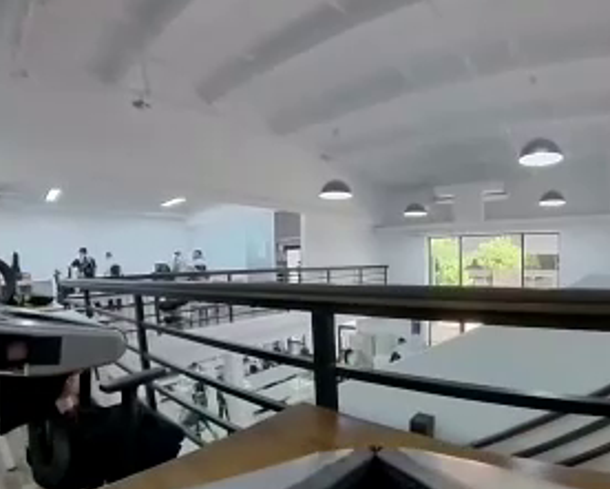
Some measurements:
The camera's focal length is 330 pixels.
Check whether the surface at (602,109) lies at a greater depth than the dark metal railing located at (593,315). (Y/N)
Y

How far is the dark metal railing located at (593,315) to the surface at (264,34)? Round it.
I get 4.6 m.

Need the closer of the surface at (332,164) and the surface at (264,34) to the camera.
The surface at (264,34) is closer to the camera.

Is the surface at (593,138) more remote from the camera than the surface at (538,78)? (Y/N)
Y

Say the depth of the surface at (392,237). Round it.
Looks like 6.8 m.

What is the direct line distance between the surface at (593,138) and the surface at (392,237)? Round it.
My estimate is 4.3 m.

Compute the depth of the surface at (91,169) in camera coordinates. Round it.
5.3 m, roughly.

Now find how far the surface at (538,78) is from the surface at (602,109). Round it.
My estimate is 1.4 m.

